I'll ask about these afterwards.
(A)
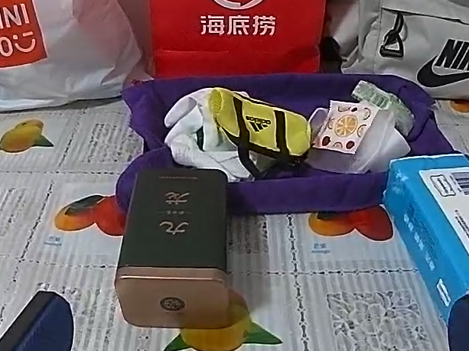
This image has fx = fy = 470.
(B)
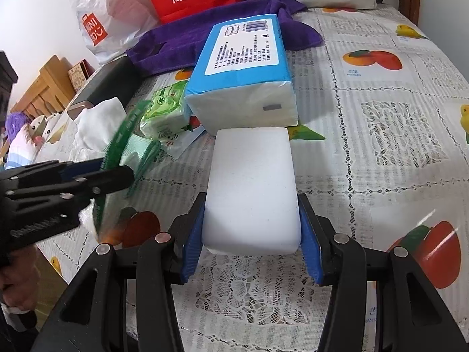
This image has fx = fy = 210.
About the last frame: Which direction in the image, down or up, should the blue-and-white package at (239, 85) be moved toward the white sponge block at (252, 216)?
Down.
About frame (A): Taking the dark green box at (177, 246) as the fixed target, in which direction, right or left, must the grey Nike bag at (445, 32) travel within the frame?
Left.
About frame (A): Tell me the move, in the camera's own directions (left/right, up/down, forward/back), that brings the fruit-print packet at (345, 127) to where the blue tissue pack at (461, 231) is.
7.4 cm right, 9.6 cm down, 14.5 cm back.
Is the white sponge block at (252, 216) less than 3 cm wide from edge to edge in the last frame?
No.
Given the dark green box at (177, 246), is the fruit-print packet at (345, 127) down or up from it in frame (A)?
Up.
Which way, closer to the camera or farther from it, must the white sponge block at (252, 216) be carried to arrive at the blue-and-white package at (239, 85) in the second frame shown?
Farther.
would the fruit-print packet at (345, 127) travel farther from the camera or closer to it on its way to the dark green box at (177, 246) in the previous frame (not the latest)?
Closer.
